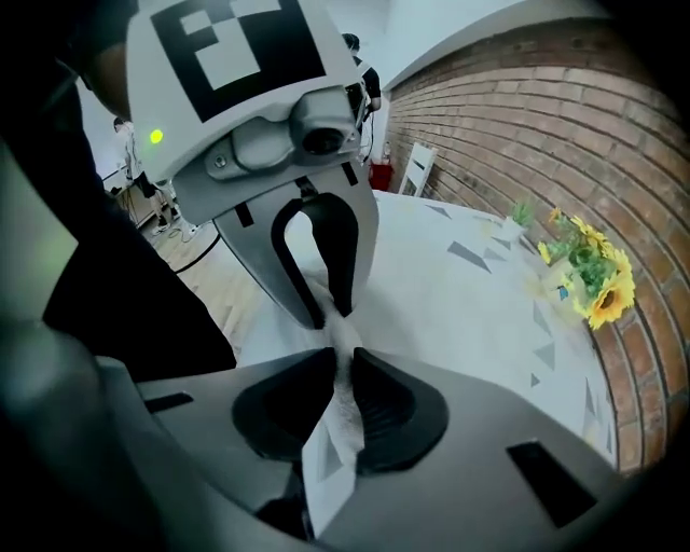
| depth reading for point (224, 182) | 0.075 m |
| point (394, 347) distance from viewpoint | 0.139 m |
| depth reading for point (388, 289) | 0.185 m |
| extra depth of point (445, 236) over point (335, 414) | 0.195 m |
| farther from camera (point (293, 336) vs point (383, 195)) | point (383, 195) |
